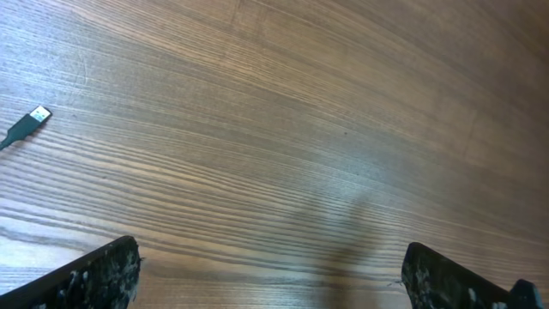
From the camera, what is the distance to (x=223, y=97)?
0.356 metres

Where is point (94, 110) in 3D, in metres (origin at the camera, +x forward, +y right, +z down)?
(0.307, -0.201, -0.050)

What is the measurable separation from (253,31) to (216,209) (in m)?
0.238

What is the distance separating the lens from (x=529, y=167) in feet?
1.972

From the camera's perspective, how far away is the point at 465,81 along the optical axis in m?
0.509

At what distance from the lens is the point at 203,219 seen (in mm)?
361

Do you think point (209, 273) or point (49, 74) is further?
point (209, 273)

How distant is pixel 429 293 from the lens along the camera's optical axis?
82mm

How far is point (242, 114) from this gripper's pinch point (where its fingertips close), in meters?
0.288

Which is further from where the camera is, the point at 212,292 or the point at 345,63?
the point at 345,63

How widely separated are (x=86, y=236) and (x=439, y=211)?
0.559m

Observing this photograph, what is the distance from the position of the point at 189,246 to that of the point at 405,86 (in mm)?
414

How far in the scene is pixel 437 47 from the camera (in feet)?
1.570

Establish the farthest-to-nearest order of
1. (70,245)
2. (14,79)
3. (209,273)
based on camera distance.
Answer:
(209,273) → (70,245) → (14,79)

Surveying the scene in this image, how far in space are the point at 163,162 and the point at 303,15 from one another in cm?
27.3

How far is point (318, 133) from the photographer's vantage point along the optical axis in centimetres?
41.0

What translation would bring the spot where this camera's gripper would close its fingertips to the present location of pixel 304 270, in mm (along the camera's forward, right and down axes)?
(326, 44, 141)

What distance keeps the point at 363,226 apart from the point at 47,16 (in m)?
0.489

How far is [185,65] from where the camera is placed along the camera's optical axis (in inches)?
13.27

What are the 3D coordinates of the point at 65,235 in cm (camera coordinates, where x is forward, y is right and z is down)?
(30.8, -23.5, 9.0)

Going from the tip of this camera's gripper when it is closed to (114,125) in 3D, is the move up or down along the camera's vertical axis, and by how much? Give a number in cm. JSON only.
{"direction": "up", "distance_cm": 6.7}

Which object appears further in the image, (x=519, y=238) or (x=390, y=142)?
(x=519, y=238)

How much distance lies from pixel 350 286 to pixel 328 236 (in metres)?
0.102

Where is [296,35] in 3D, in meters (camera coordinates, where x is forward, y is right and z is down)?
(0.384, 0.029, -0.166)

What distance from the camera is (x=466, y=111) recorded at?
516 millimetres

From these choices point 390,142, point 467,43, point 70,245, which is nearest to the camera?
point 70,245

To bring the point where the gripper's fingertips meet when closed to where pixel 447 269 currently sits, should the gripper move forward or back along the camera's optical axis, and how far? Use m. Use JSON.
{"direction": "back", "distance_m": 0.022}
